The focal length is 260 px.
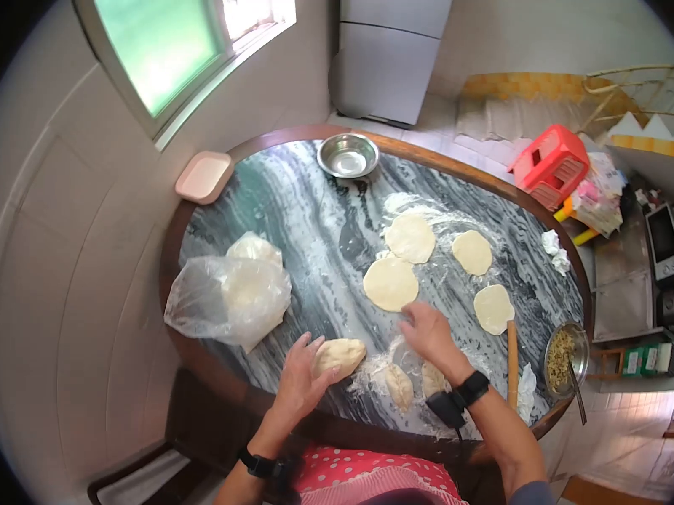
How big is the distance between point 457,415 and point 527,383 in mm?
355

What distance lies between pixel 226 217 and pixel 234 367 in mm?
377

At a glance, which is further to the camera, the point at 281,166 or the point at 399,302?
the point at 281,166

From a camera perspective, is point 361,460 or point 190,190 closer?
point 361,460

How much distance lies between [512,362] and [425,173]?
553mm

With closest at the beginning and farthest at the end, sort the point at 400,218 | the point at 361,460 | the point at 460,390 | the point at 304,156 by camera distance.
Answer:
1. the point at 460,390
2. the point at 361,460
3. the point at 400,218
4. the point at 304,156

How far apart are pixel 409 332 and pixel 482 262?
32.5 centimetres

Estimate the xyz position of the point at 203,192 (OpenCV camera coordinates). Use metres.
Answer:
(-0.361, -0.166, 0.625)

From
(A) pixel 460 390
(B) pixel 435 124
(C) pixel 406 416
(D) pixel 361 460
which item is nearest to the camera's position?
(A) pixel 460 390

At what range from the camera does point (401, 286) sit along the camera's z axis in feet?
1.853

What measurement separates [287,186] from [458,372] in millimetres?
576

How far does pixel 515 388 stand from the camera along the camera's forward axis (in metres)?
0.453

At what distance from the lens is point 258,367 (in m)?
0.507

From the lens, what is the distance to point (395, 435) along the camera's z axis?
449 millimetres

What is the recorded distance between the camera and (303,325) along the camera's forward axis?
0.535 m

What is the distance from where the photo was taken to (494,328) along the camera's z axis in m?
0.524

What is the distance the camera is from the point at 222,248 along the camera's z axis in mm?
604

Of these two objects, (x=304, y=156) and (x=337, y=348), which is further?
(x=304, y=156)

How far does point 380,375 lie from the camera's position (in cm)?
49.7

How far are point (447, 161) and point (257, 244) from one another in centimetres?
58.3

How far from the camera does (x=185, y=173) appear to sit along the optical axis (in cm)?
64.5

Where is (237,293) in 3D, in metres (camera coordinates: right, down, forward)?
(-0.218, 0.088, 0.534)

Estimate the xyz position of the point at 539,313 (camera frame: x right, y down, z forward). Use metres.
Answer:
(0.558, 0.163, 0.541)
